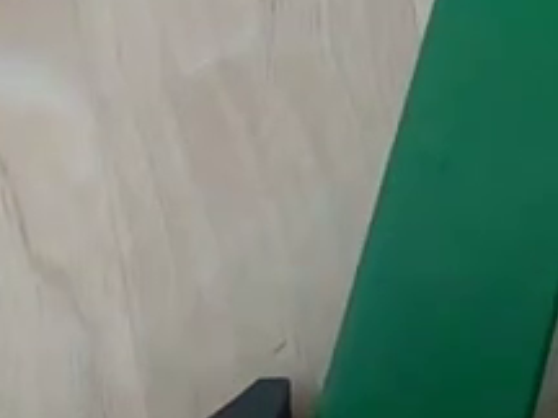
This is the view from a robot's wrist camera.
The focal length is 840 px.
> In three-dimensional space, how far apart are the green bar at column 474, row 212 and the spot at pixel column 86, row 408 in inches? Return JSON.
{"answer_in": 2.2}
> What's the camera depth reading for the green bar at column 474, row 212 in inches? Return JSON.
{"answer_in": 3.8}
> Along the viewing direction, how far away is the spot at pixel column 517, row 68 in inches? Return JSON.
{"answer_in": 3.9}
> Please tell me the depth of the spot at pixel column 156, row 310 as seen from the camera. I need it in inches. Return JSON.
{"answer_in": 4.4}
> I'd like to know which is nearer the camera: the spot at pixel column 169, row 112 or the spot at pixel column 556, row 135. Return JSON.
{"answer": "spot at pixel column 556, row 135"}
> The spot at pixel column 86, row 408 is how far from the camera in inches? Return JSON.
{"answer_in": 4.4}
